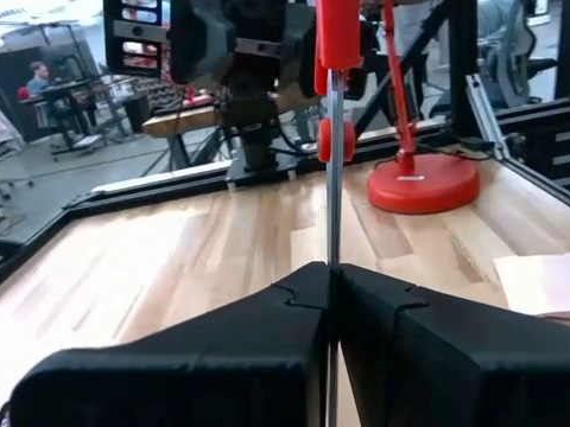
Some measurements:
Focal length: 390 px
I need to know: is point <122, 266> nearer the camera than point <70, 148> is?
Yes
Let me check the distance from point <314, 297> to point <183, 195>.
68.8 cm
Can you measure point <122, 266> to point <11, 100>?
522.4 cm
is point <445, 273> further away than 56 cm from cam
No
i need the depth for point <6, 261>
59.0 cm
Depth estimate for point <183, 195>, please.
72.7 cm
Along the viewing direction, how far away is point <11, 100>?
459.5 cm
